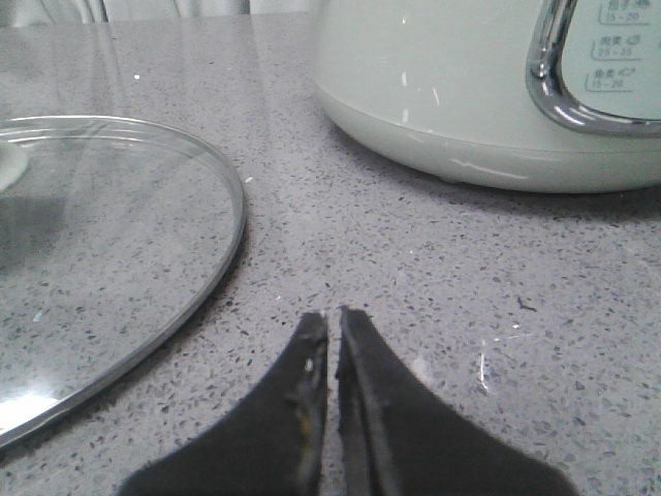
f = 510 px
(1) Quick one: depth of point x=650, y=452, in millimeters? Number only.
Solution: 144
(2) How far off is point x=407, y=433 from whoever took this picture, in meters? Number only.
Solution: 0.065
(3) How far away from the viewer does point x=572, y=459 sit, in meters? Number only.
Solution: 0.143
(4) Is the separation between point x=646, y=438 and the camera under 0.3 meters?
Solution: Yes.
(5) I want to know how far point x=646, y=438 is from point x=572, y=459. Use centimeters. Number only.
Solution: 2.4
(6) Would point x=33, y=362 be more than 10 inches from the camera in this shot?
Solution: No.
